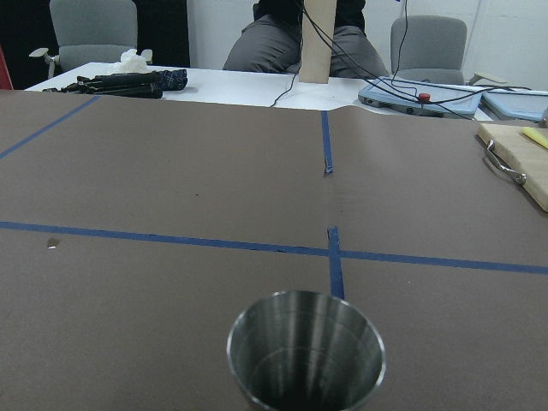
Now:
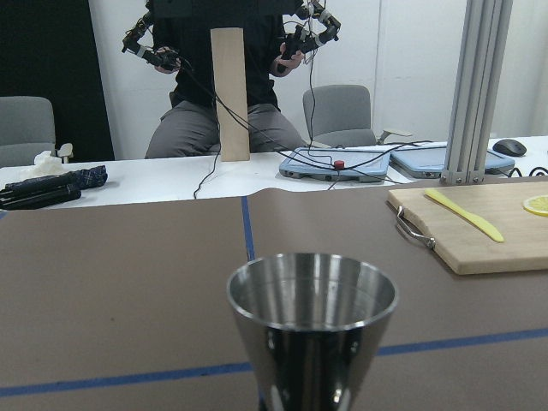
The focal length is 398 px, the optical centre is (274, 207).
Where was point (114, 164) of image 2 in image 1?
[193, 72]
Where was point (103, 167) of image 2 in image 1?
[184, 71]
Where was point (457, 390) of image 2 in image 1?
[529, 308]
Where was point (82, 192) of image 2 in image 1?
[163, 92]
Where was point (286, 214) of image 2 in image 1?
[367, 132]
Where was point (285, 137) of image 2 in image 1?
[368, 64]
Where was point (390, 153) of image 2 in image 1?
[482, 94]
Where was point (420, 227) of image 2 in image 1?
[511, 163]
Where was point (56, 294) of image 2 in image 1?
[147, 168]
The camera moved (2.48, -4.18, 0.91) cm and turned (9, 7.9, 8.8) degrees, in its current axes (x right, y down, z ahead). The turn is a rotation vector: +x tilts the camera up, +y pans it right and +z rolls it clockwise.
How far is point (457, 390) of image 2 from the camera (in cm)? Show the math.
In image 1: (529, 308)
Lens distortion: small
Without the rotation = (529, 308) rotated by (-9, -7.9, -8.8) degrees = (483, 331)
Disparity in y = 331 - 390 = -59 px
Pixels from centre = 331 - 207 = 124 px
Depth = (focal length × move down - pixels from centre × move ahead) / disparity = (398 × (-4.18) - 124 × 0.91) / (-59) = (-1663.64 - 112.84) / (-59) = -1776.48 / (-59) = 30.1 cm
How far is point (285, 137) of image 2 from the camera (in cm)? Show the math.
In image 1: (368, 64)
Lens distortion: small
Without the rotation = (368, 64) rotated by (-9, -7.9, -8.8) degrees = (292, 126)
Disparity in y = 126 - 137 = -11 px
Pixels from centre = 126 - 207 = -81 px
Depth = (focal length × move down - pixels from centre × move ahead) / disparity = (398 × (-4.18) - (-81) × 0.91) / (-11) = (-1663.64 - (-73.71)) / (-11) = -1589.93 / (-11) = 144.5 cm
